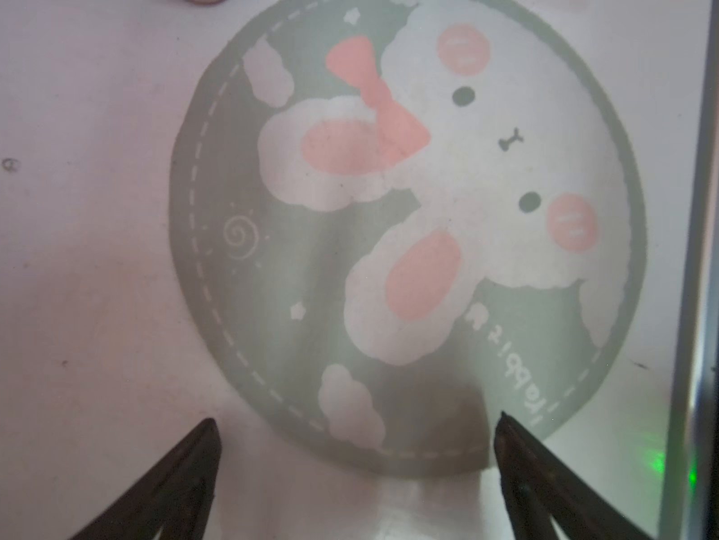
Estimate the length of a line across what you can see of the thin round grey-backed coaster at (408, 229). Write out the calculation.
Actual span ≈ 17.3 cm
Opposite edges: (170, 238), (645, 238)
Span in pixels = 645 - 170 = 475 px
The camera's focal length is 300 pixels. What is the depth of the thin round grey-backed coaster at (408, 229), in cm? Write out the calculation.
Depth = focal length · actual span / span in pixels = 300 · 17.3 / 475 = 10.9 cm
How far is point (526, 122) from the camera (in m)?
0.12
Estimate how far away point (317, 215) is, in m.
0.11
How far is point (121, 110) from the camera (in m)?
0.11
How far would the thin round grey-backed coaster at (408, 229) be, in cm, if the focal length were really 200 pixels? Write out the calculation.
Depth = focal length · actual span / span in pixels = 200 · 17.3 / 475 = 7.3 cm
